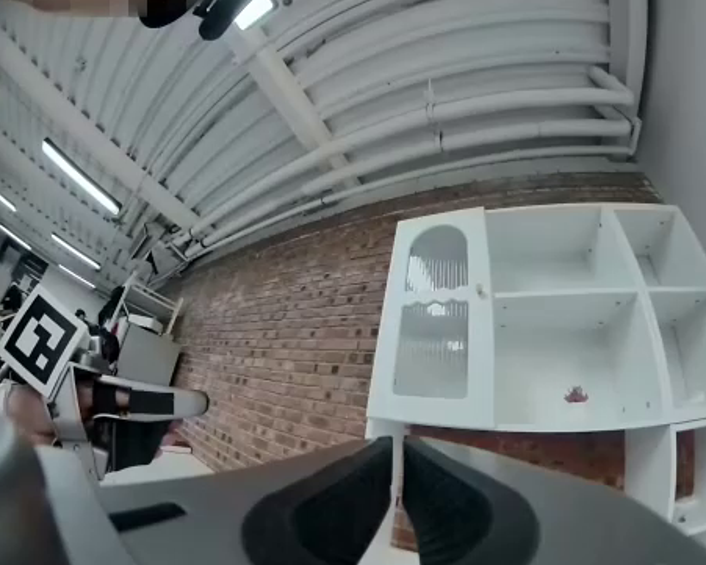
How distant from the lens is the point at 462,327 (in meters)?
0.518

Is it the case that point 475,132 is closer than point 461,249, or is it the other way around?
point 461,249

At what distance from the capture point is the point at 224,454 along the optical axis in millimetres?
1128

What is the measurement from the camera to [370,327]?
1.066m

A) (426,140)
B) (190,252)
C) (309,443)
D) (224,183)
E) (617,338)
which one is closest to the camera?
(617,338)

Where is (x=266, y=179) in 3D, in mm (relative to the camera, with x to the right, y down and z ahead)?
(-607, -722, 1631)

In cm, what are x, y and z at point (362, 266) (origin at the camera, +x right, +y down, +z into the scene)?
(5.0, -8.7, 131.8)

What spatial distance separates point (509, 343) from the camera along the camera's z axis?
647 millimetres

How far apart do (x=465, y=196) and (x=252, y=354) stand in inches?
62.34

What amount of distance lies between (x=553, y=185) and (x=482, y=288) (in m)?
1.025

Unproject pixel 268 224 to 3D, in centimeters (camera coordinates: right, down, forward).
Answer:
(-70.2, -48.5, 198.2)

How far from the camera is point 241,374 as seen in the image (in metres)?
1.388

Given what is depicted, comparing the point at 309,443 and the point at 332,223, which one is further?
the point at 332,223

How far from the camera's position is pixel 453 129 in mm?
1148

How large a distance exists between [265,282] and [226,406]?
90.1 cm

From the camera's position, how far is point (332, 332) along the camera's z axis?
1167 millimetres

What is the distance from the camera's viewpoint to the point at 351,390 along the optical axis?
0.941m

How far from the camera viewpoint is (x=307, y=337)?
1.243 m

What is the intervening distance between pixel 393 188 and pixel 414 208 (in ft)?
0.830

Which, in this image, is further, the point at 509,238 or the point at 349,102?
the point at 349,102

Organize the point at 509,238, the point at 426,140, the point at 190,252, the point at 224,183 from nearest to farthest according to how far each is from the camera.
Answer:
the point at 509,238 → the point at 426,140 → the point at 224,183 → the point at 190,252

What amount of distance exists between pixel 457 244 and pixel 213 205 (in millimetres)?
2849

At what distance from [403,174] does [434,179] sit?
208mm
